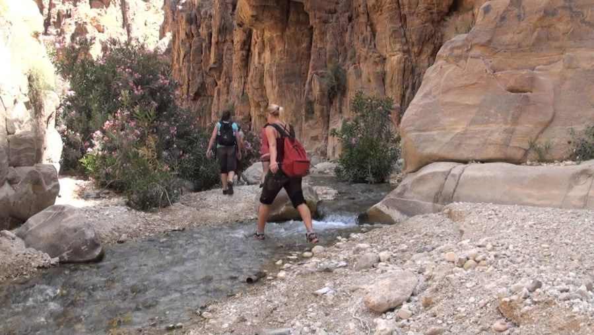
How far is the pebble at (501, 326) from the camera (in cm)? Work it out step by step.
Endpoints: (491, 326), (510, 326)
True size ≈ 10.9 cm
Size in the image = 510 - 491 = 19 px
Focal length ≈ 500 px
Distance = focal length · true size / size in the image = 500 · 10.9 / 19 = 286.8 cm
